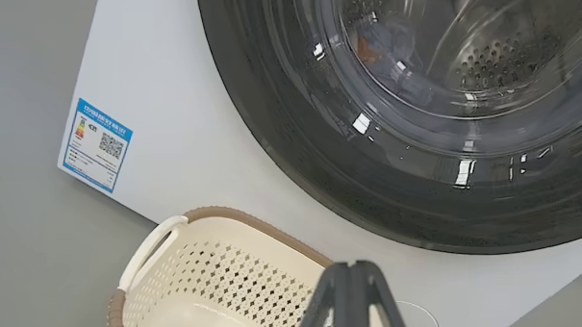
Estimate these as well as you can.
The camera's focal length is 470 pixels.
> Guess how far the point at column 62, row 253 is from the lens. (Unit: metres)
0.545
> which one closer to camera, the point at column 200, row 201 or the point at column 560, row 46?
point at column 560, row 46
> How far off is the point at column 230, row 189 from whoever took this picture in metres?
0.547
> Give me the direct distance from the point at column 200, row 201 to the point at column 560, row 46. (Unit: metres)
0.414
